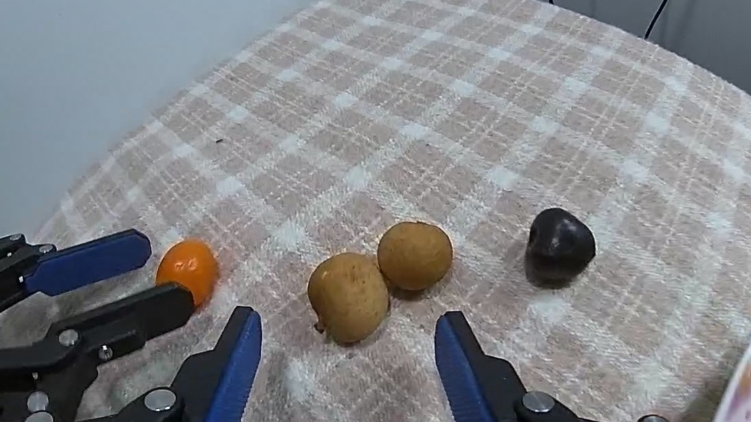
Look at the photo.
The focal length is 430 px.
To check whether a tray fits between them, you run a ruler from the dark fruit at (560, 241) toward the small brown fruit at (415, 251). Which way in the picture does it point, left or right?
Left
Would pushing the dark fruit at (560, 241) away from the small brown fruit at (415, 251) send it rightward in this image?
Yes
